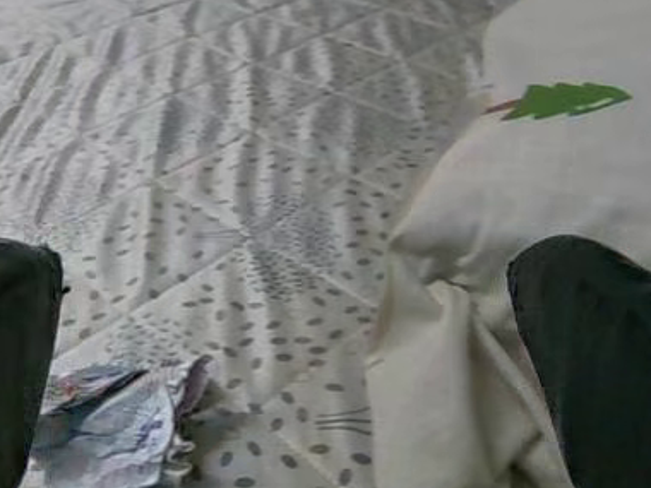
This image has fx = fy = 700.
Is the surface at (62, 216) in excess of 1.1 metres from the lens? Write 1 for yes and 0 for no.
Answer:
0
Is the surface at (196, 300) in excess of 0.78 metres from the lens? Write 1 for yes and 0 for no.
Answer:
0
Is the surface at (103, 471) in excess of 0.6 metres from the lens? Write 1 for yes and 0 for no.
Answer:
0
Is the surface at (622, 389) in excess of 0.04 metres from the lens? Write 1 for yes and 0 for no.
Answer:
1
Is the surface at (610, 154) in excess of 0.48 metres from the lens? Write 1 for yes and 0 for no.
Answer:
0
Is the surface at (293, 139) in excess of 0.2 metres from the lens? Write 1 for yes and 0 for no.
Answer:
1
